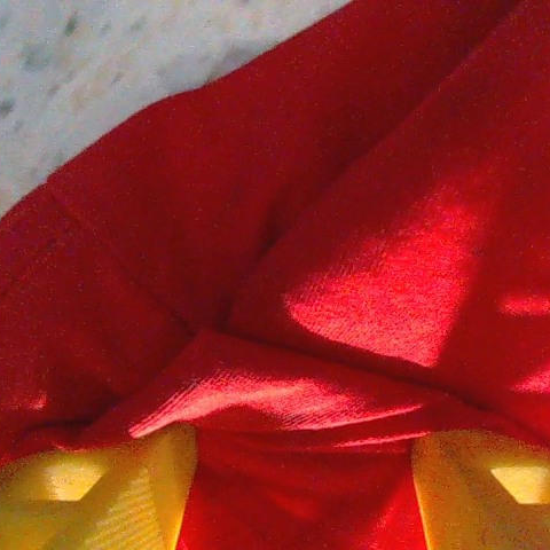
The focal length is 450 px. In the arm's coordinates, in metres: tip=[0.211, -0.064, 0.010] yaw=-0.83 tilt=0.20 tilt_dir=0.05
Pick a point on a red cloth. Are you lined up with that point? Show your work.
Red cloth: at (379, 240)
Where the gripper would land: (300, 438)
Offset right in the picture ≈ 0.013 m
Offset up in the picture ≈ 0.044 m
Picture right, in the arm's axes = (cos(yaw), sin(yaw)) = (cos(-0.83), sin(-0.83)) = (0.675, -0.738)
Picture up, in the arm's axes = (-sin(yaw), cos(yaw)) = (0.738, 0.675)
Move = offset right × picture right + offset up × picture up = 0.013 × (0.675, -0.738) + 0.044 × (0.738, 0.675) = (0.041, 0.020) m
New position = tip + move = (0.211, -0.064) + (0.041, 0.020) = (0.252, -0.044) m
Distance to move = √(0.041² + 0.020²) = 0.046 m
Lined up (within 0.02 m)? 0.046 ≥ 0.02, so no
